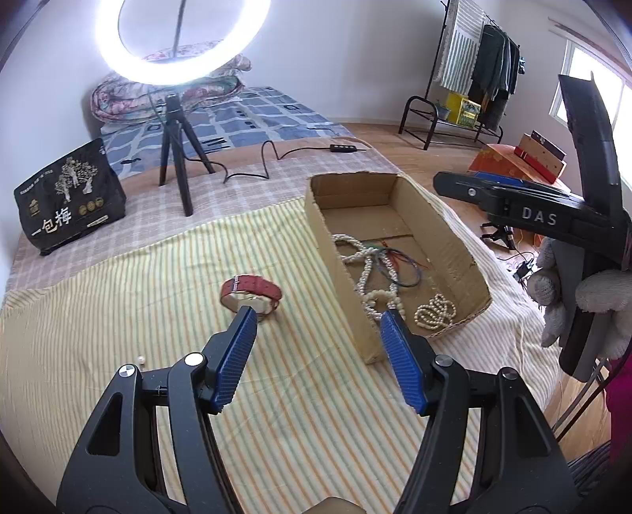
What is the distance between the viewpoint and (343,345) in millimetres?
242

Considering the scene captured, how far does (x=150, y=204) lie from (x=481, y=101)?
8.665 feet

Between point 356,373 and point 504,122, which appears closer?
point 356,373

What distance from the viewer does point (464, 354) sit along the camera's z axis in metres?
0.239

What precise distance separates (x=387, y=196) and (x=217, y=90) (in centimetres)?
94.9

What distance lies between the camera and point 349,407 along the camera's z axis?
19.6 centimetres

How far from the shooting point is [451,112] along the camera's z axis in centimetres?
164.0

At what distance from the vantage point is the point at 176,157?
0.325 m

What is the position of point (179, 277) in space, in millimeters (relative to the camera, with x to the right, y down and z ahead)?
(-172, 35, 270)

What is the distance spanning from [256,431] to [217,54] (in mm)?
463

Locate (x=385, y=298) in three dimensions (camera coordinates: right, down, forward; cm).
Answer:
(7.9, 5.6, 27.1)

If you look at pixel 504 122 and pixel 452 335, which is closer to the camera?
pixel 452 335

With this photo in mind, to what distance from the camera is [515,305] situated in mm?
298

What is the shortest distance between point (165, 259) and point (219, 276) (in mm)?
89

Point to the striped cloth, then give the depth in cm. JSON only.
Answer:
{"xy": [119, 316], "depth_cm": 21.5}

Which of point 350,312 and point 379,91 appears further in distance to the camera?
point 379,91

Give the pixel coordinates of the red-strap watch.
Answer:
(251, 293)

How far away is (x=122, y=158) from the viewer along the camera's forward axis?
1.663 ft

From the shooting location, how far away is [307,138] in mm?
609
